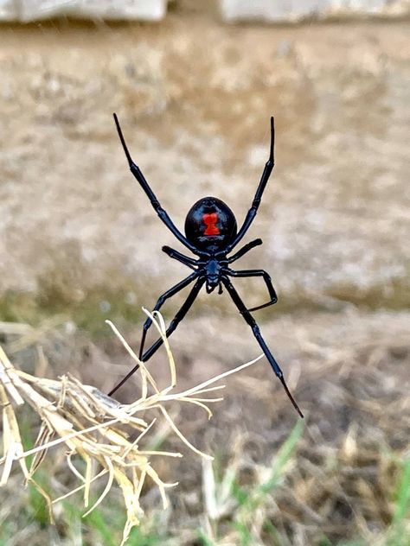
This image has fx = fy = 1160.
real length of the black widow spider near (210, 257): 1.7 inches
